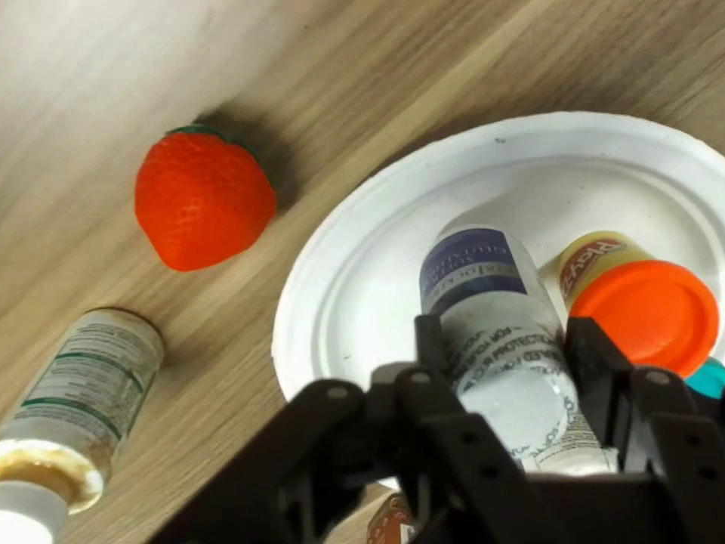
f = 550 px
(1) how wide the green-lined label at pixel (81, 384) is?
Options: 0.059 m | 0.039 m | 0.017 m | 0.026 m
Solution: 0.039 m
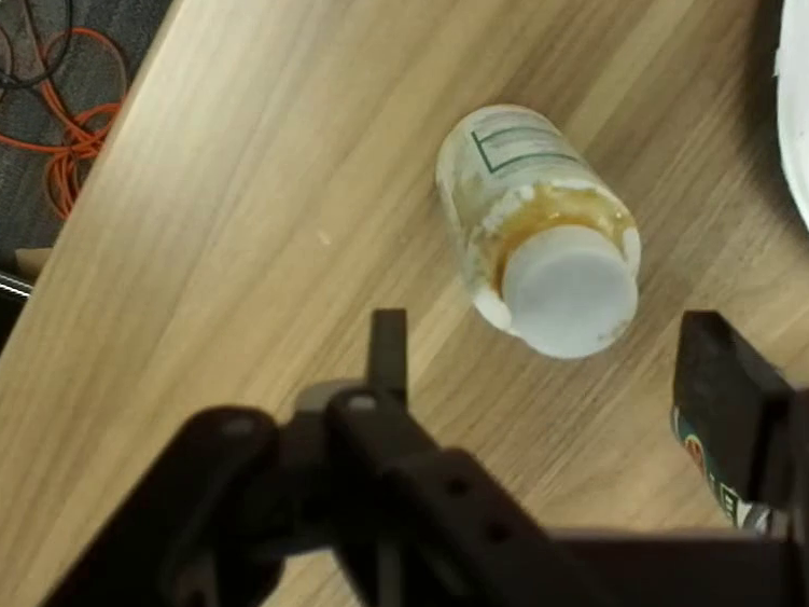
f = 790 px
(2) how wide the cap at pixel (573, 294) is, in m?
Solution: 0.028 m
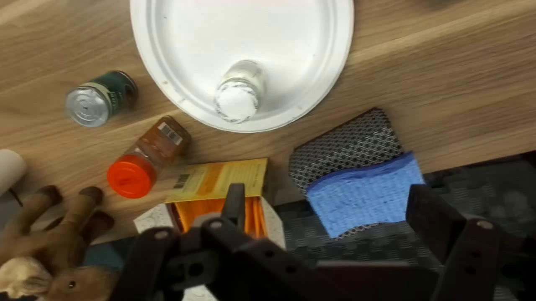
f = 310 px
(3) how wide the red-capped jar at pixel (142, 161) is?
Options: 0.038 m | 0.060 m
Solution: 0.038 m
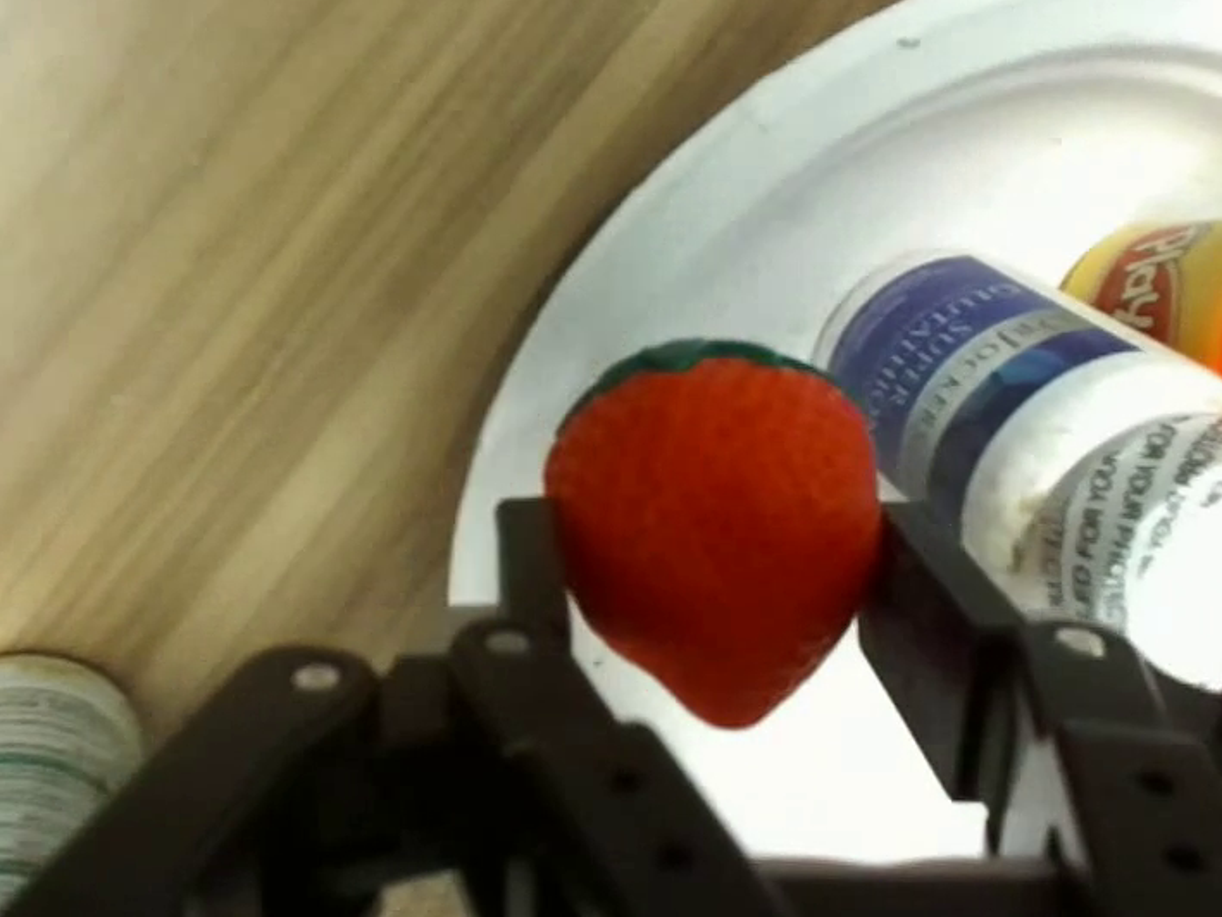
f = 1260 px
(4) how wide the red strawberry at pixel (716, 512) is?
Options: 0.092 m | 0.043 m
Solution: 0.043 m
